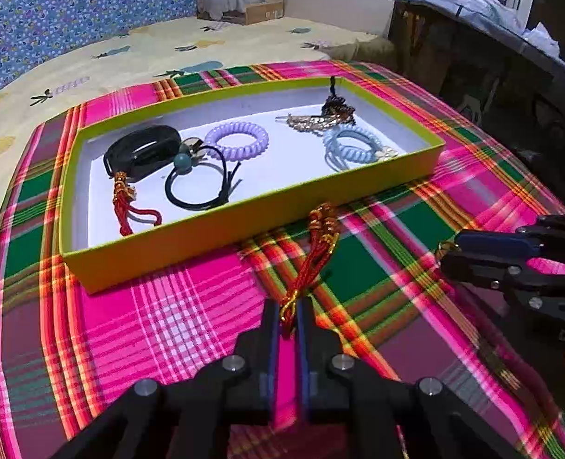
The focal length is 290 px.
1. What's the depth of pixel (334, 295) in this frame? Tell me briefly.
Roughly 145 mm from the viewpoint.
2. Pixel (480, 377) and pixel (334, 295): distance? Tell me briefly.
Around 99 mm, point to point.
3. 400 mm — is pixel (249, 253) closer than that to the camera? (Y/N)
Y
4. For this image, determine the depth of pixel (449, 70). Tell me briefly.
It's roughly 1020 mm from the lens.
